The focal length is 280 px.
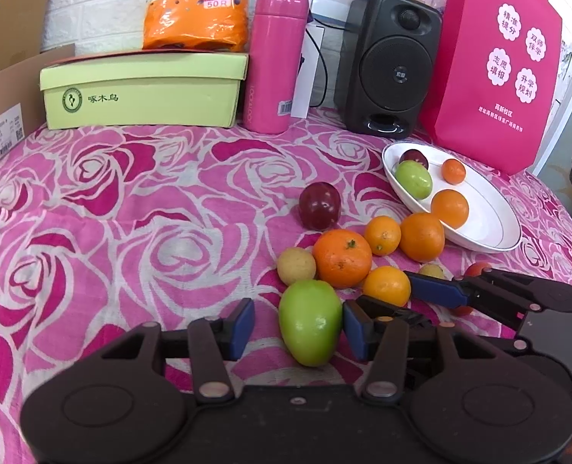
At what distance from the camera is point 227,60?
0.268 m

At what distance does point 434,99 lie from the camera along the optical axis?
377 millimetres

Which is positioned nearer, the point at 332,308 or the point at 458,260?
the point at 332,308

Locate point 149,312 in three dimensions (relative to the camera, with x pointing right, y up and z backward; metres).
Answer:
(-0.079, -0.046, -0.145)

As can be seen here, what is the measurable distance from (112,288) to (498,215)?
1.390 feet

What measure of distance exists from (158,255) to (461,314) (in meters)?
0.227

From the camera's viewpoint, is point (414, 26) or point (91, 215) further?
point (414, 26)

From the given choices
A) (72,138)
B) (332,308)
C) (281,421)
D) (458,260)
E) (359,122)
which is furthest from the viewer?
(359,122)

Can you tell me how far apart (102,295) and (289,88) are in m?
0.300

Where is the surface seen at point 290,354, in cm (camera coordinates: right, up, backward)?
(0.2, -6.7, -14.6)

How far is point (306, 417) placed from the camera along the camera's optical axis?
0.049 metres

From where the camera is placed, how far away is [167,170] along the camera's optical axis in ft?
0.801

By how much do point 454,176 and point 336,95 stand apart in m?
0.239

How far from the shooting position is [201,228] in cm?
20.0

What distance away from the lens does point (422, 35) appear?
0.288 m

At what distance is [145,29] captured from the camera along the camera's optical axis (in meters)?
0.268

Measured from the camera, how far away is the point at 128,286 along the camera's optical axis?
15.5 centimetres

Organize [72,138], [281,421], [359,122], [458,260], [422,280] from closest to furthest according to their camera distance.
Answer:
[281,421] < [422,280] < [458,260] < [72,138] < [359,122]

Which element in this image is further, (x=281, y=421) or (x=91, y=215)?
(x=91, y=215)

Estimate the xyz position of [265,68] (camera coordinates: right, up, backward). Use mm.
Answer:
(-26, 192, -292)

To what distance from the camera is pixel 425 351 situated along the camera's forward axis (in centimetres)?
8.6

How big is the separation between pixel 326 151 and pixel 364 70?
0.133 metres

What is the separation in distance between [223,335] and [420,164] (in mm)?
300
